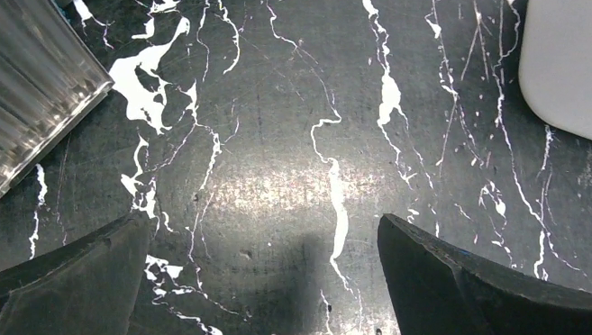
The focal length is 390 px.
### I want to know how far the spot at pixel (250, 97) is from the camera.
190 mm

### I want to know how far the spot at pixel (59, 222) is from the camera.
158 mm

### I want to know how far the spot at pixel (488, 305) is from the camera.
79 mm

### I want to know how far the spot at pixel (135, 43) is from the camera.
179 mm

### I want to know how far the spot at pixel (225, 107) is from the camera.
186 mm

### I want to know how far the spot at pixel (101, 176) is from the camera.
165 mm

